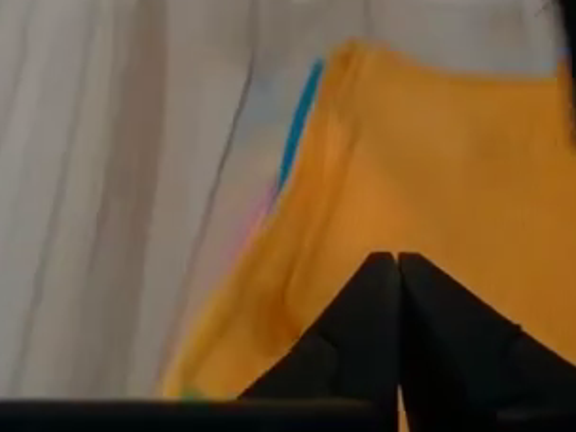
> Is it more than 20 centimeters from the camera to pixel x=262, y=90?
Yes.
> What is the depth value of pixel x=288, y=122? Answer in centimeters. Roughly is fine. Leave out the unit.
32
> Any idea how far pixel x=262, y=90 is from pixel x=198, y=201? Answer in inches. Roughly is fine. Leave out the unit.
3
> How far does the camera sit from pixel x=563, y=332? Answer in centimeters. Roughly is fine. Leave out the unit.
26
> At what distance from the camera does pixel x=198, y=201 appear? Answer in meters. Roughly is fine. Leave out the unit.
0.31
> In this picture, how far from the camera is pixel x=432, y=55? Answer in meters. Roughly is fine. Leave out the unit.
0.33
